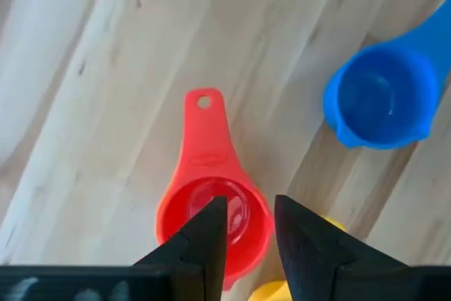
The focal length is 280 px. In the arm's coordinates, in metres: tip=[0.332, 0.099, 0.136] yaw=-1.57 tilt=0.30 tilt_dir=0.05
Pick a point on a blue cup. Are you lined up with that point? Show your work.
Blue cup: pixel (382, 93)
Spot straight below the gripper: (245, 181)
Gap right in the picture ~ 0.122 m
Gap up in the picture ~ 0.070 m
Picture right, in the arm's axes = (cos(yaw), sin(yaw)) = (cos(-1.57), sin(-1.57)) = (0.001, -1.000)
Picture up, in the arm's axes = (-sin(yaw), cos(yaw)) = (1.000, 0.001)
Move = gap right * picture right + gap up * picture up = 0.122 * (0.001, -1.000) + 0.070 * (1.000, 0.001) = (0.070, -0.122) m
Goal = tip + move = (0.332, 0.099) + (0.070, -0.122) = (0.402, -0.023) m
Distance to move = sqrt(0.070**2 + (-0.122)**2) = 0.141 m
Lined up (within 0.02 m)? 0.141 >= 0.02, so no
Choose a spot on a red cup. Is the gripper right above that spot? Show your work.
Red cup: pixel (210, 176)
Spot straight below the gripper: (245, 181)
Gap right in the picture ~ -0.025 m
Gap up in the picture ~ 0.003 m
Picture right, in the arm's axes = (cos(yaw), sin(yaw)) = (cos(-1.57), sin(-1.57)) = (0.001, -1.000)
Picture up, in the arm's axes = (-sin(yaw), cos(yaw)) = (1.000, 0.001)
Move = gap right * picture right + gap up * picture up = -0.025 * (0.001, -1.000) + 0.003 * (1.000, 0.001) = (0.003, 0.025) m
Goal = tip + move = (0.332, 0.099) + (0.003, 0.025) = (0.335, 0.124) m
Distance to move = sqrt(0.003**2 + 0.025**2) = 0.025 m
Lined up (within 0.02 m)? 0.025 >= 0.02, so no
